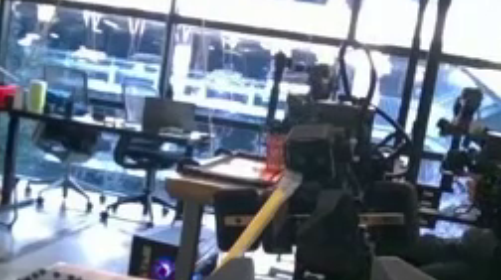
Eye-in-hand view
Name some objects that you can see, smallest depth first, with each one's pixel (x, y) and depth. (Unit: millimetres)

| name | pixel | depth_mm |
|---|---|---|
| computer monitor | [160, 114] | 4404 |
| black office chair | [144, 149] | 4497 |
| black office chair | [70, 143] | 4651 |

